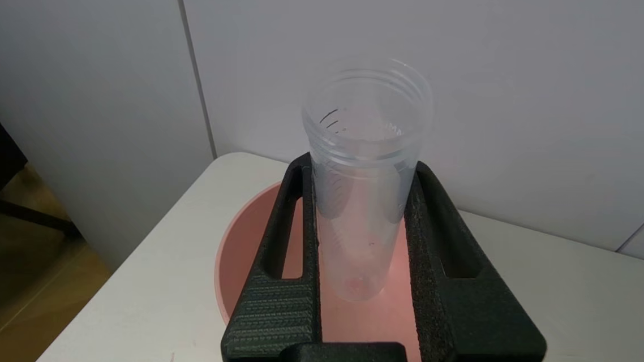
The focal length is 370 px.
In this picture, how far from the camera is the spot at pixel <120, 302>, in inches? Approximately 11.0 inches
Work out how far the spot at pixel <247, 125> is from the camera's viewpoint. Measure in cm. Approximately 36.1 centimetres
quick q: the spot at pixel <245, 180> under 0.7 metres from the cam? Yep
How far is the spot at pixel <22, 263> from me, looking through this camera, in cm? Approximately 115.5 centimetres
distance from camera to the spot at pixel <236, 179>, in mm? Approximately 371 millimetres
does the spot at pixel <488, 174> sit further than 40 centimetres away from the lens Nope
